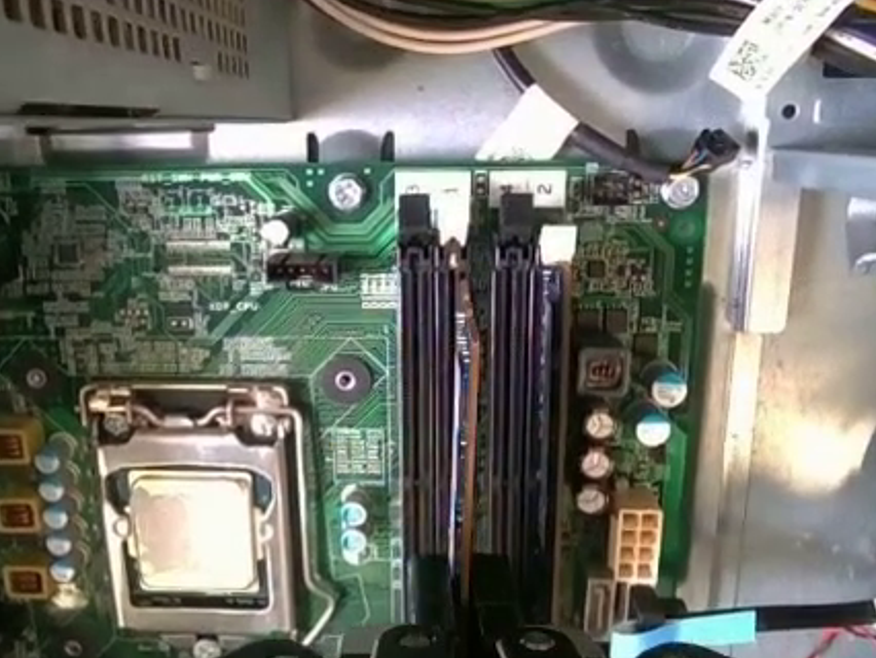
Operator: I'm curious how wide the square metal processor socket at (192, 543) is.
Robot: 1.2 inches.
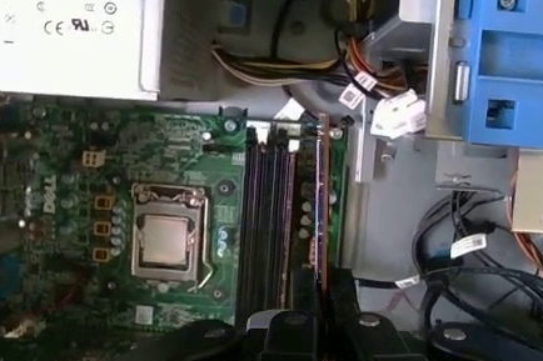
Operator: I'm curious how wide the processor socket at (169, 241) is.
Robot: 2.0 inches.
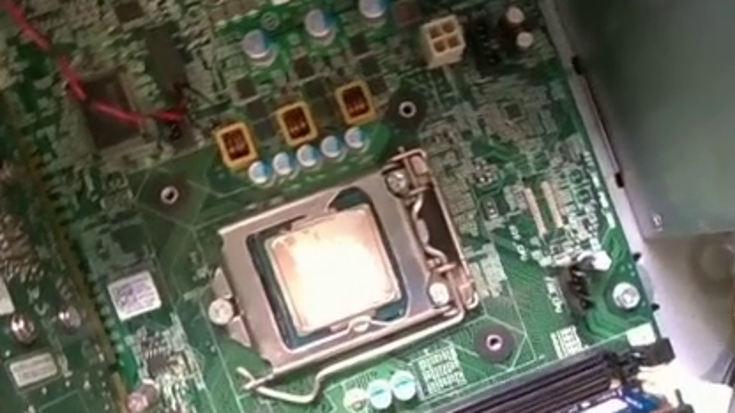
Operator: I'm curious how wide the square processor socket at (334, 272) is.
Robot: 1.3 inches.
